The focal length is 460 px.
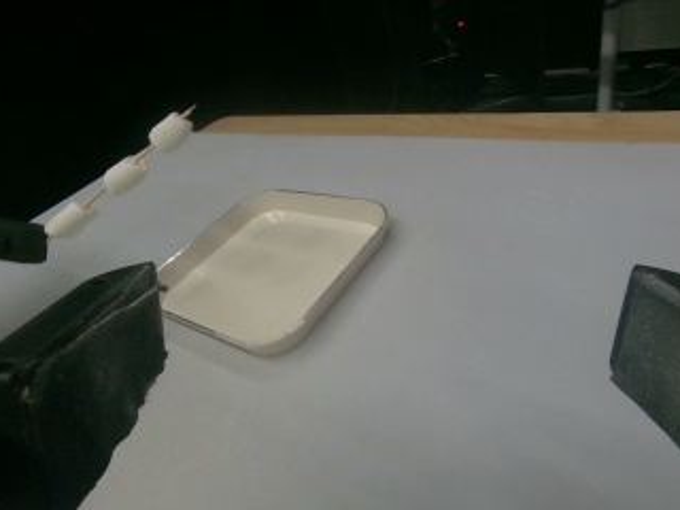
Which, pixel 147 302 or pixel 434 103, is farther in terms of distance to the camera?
pixel 434 103

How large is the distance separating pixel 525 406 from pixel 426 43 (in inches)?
69.48

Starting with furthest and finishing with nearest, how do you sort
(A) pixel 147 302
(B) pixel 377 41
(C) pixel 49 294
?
(B) pixel 377 41 > (C) pixel 49 294 > (A) pixel 147 302

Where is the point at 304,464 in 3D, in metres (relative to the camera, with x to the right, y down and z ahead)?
(-0.016, 0.097, 0.215)

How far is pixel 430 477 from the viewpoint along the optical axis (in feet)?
0.638

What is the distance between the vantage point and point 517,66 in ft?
5.614

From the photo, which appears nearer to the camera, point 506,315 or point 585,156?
point 506,315

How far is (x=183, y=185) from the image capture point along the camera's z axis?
521mm

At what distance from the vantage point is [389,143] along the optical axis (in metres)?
0.462

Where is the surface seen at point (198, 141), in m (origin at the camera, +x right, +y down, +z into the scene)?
(-0.194, -0.157, 0.635)

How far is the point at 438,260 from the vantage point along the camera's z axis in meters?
0.303

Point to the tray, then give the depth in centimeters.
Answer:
(315,309), 27.2 centimeters

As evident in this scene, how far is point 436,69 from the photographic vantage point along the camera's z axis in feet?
5.839

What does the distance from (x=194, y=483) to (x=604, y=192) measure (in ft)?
1.004

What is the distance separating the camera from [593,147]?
358 mm

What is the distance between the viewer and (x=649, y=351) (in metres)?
0.081

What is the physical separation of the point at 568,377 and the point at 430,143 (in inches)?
10.97

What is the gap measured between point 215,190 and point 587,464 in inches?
16.13
